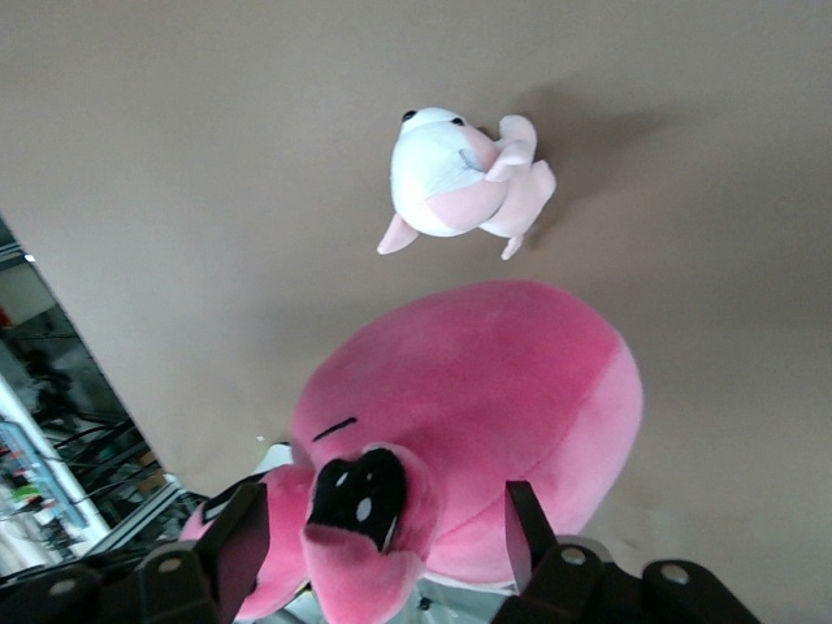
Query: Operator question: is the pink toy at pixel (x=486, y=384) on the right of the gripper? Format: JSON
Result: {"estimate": true}
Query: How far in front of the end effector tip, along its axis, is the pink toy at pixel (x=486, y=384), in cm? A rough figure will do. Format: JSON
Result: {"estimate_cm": 2}
